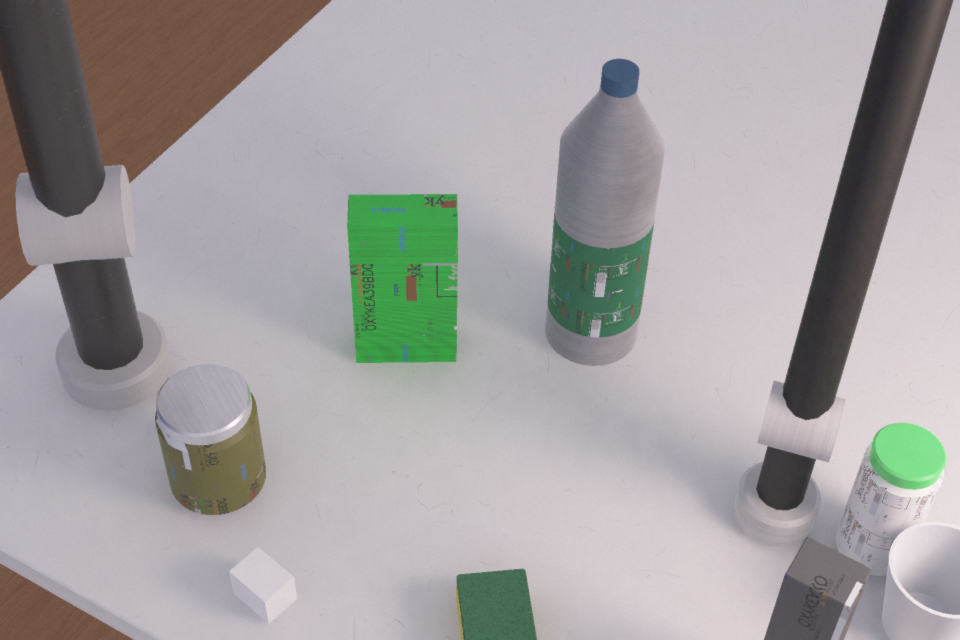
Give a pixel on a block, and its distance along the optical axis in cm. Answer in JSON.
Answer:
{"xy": [263, 585], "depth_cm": 114.9}

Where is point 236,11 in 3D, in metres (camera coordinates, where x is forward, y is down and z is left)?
(3.204, -0.683, 0.539)

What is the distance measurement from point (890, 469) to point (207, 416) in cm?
53.7

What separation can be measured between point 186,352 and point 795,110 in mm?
725

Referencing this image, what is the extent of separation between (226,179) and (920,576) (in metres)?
0.79

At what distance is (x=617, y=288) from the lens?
127.9cm

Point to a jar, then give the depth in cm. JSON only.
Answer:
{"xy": [210, 439], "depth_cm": 115.6}

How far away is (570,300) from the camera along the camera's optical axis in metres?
1.30

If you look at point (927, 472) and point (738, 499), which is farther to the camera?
point (738, 499)

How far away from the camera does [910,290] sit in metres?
1.43

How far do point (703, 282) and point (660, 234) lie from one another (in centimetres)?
7.6

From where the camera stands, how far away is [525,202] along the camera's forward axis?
1.50 m

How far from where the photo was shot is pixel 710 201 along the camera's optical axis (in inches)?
59.40

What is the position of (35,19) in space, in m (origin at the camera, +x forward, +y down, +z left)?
(1.028, -0.213, 0.315)

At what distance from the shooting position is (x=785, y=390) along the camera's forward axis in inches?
44.40

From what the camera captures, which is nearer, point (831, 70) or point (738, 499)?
point (738, 499)

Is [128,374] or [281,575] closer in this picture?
[281,575]

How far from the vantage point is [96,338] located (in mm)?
1262

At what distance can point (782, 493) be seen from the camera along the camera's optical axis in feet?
3.90
